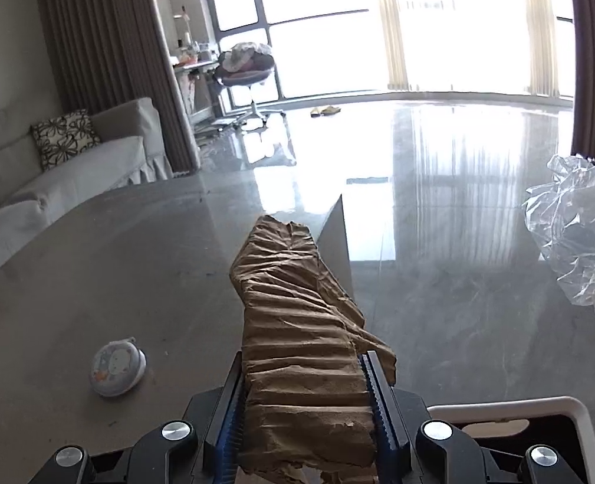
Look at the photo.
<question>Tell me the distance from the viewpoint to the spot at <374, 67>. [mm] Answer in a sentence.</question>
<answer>The depth of the spot at <374, 67> is 3439 millimetres.</answer>
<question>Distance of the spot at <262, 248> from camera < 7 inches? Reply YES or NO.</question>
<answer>YES.</answer>
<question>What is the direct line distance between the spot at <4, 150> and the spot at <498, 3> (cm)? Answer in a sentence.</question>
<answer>Measured point to point, the spot at <4, 150> and the spot at <498, 3> are 419.7 centimetres apart.</answer>
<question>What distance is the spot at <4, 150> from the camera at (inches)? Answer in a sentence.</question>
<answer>The depth of the spot at <4, 150> is 60.1 inches.</answer>
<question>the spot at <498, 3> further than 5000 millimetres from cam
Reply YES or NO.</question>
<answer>NO.</answer>
